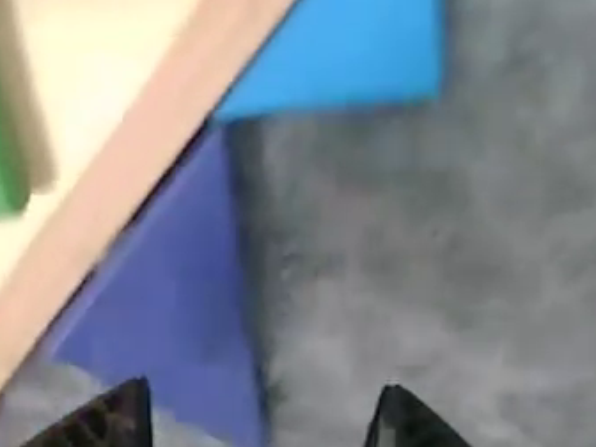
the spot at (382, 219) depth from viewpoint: 0.135 m
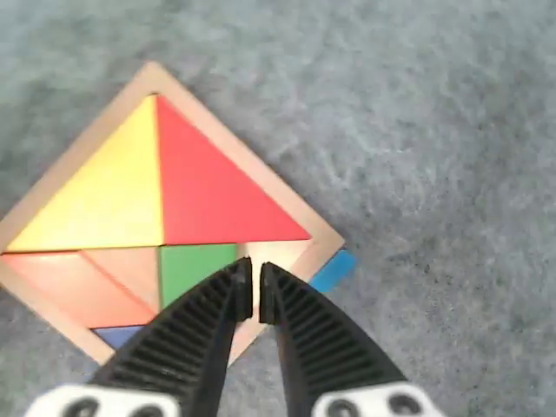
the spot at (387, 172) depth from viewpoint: 0.199 m
